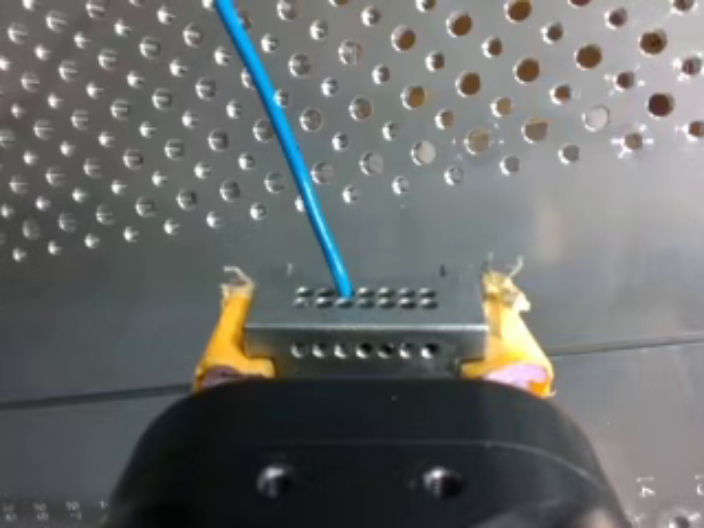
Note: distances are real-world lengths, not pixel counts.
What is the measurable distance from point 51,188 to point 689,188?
25.1 centimetres

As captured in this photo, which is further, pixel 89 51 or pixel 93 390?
pixel 93 390

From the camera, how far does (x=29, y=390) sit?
0.316 meters

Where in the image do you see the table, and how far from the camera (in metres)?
[612,254], 0.227 metres

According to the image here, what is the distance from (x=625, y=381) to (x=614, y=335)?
0.017m

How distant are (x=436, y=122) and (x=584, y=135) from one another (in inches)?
1.98

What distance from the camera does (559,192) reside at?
8.97 inches

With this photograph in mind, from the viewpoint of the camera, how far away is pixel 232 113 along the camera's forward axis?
25.9 cm

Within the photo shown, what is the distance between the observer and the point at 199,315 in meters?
0.280

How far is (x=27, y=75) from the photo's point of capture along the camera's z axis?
0.282 m

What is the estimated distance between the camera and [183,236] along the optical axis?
0.901ft

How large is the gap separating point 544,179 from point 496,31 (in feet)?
0.172

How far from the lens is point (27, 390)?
0.316 meters

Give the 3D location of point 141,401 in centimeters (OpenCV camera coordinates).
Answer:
(-9.5, 6.2, 29.8)

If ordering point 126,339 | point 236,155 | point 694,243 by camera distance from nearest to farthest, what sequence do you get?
point 694,243 → point 236,155 → point 126,339

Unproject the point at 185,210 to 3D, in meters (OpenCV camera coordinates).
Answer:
(-0.068, -0.022, 0.272)

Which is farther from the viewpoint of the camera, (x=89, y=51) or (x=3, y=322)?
(x=3, y=322)

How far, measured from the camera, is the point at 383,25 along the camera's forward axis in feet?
0.765
